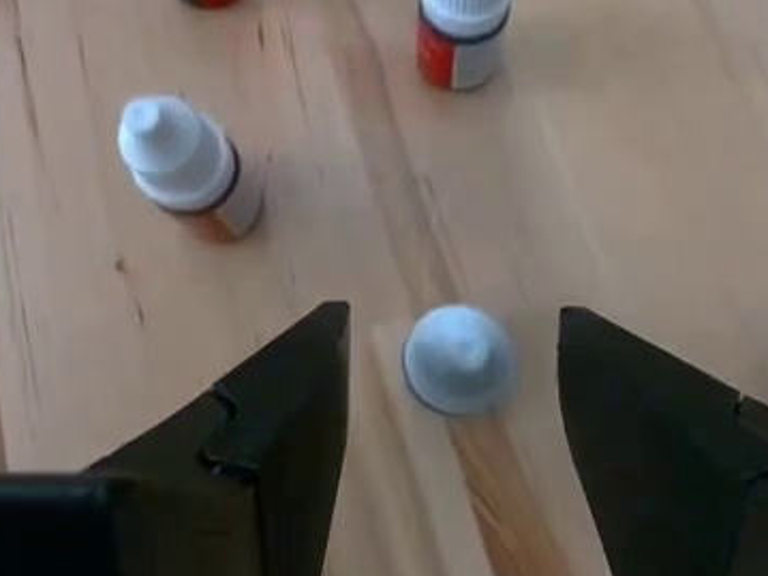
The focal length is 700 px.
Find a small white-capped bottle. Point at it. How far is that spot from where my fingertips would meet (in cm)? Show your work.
Where the fingertips would meet: pixel (467, 342), depth ~ 11.0 cm
Small white-capped bottle: pixel (191, 174), depth ~ 11.8 cm
Ahead = object depth - fingertip depth = 11.8 - 11.0 = 0.8 cm
Right of the fingertips ~ -4.6 cm
Down from the fingertips ~ -2.7 cm
Straight-line distance = sqrt(ahead**2 + right**2 + down**2) = sqrt(0.8**2 + (-4.6)**2 + (-2.7)**2) = 5.4 cm
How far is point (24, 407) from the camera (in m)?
0.143
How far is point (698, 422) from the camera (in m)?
0.070
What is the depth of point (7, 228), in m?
0.153
